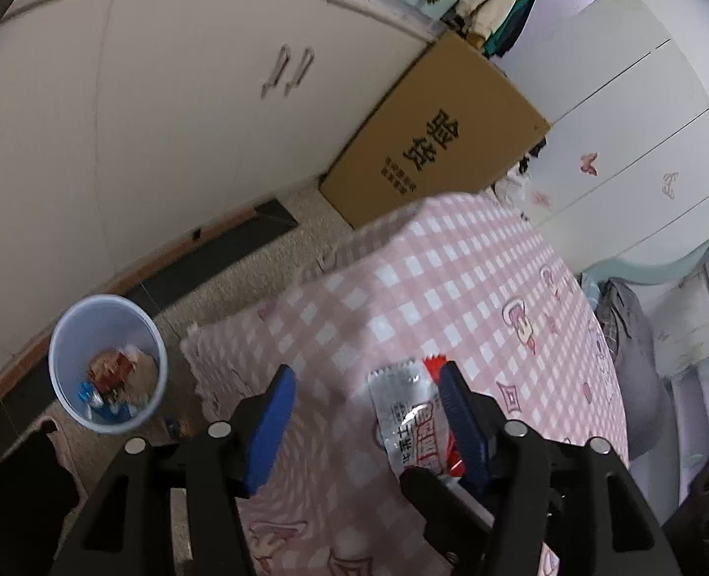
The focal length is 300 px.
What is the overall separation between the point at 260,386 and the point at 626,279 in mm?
1894

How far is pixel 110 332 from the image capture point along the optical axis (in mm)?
503

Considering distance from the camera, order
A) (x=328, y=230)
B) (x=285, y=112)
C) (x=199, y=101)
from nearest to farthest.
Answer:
(x=199, y=101) → (x=285, y=112) → (x=328, y=230)

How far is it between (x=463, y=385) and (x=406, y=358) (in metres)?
0.056

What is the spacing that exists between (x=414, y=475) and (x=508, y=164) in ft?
3.131

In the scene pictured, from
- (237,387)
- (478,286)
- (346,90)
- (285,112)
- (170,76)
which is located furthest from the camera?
(346,90)

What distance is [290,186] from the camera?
107.4 centimetres

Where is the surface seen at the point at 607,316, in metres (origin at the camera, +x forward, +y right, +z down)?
(1.051, 1.180, 0.130)

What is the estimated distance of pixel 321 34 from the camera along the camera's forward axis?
17.82 inches

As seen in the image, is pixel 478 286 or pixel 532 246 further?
pixel 532 246

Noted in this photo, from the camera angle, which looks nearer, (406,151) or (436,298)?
(436,298)

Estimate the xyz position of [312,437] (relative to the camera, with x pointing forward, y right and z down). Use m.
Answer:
(0.140, -0.022, 0.076)

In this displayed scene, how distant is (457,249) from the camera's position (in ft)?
0.739

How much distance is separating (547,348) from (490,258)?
0.106 m

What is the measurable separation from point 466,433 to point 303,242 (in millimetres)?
1036

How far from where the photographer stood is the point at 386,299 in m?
0.160

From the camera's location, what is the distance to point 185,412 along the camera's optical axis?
0.621 meters

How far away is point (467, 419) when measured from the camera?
0.079 metres

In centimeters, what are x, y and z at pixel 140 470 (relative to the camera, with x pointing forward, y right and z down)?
(5.1, -5.3, 4.4)

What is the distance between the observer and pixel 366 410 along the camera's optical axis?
0.124 m

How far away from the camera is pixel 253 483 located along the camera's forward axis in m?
0.063

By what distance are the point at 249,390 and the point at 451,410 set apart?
185 mm

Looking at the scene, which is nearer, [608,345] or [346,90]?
[346,90]
